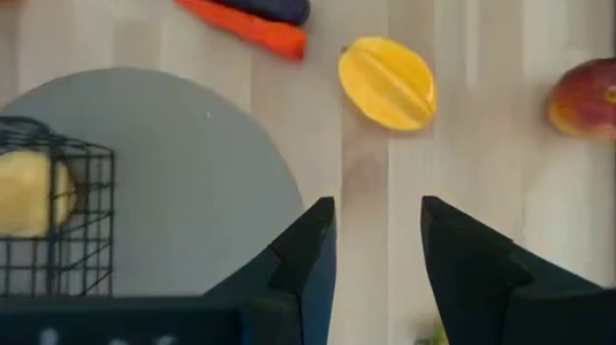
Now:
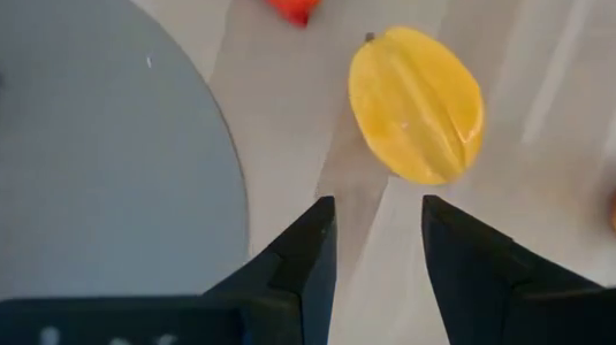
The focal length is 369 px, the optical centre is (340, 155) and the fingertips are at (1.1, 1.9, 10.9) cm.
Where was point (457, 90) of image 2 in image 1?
[411, 66]
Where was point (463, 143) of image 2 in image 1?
[427, 100]
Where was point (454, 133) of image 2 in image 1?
[418, 91]
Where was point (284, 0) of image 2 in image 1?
[286, 47]
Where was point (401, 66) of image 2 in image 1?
[369, 58]
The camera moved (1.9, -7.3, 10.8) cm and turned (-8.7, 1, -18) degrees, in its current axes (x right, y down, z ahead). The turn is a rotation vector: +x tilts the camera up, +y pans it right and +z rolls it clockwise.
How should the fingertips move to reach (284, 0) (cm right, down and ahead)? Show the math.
In image 1: (286, 47)
Lens distortion: small
With the camera's turn undone = (286, 47) rotated by (8.7, -1, 18) degrees = (323, -30)
Shift in x = 323 − 284 = 39 px
Pixels from centre = 323 − 340 = -17 px
Depth = (focal length × move right − pixels from centre × move ahead) / shift = (369 × 1.9 − (-17) × 10.8) / 39 = (701.1 − (-183.6)) / 39 = 884.7 / 39 = 22.7 cm
Right of the camera = (x − centre x) × depth / focal length = (284 − 340) × 22.7 / 369 = -3.4 cm
Down from the camera = (y − centre y) × depth / focal length = (0 − 155) × 22.7 / 369 = -9.5 cm
Offset = (right, down, depth) − fingertips = (-3.4, -9.5, 22.7) − (1.1, 1.9, 10.9) = (-4.5, -11.4, 11.8) cm
If I closed now, would that point be between the fingertips? no
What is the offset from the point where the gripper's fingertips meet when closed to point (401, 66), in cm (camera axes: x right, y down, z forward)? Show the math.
In image 1: (369, 58)
Lens distortion: small
With the camera's turn undone = (369, 58) rotated by (8.7, -1, 18) degrees = (403, 10)
Shift in y = 10 − 66 = -56 px
Pixels from centre = 10 − 155 = -145 px
Depth = (focal length × move down − pixels from centre × move ahead) / shift = (369 × (-7.3) − (-145) × 10.8) / (-56) = (-2693.7 − (-1566)) / (-56) = -1127.7 / (-56) = 20.1 cm
Right of the camera = (x − centre x) × depth / focal length = (401 − 340) × 20.1 / 369 = 3.3 cm
Down from the camera = (y − centre y) × depth / focal length = (66 − 155) × 20.1 / 369 = -4.8 cm
Offset = (right, down, depth) − fingertips = (3.3, -4.8, 20.1) − (1.1, 1.9, 10.9) = (2.2, -6.7, 9.2) cm
If I closed now, would that point be between the fingertips? no
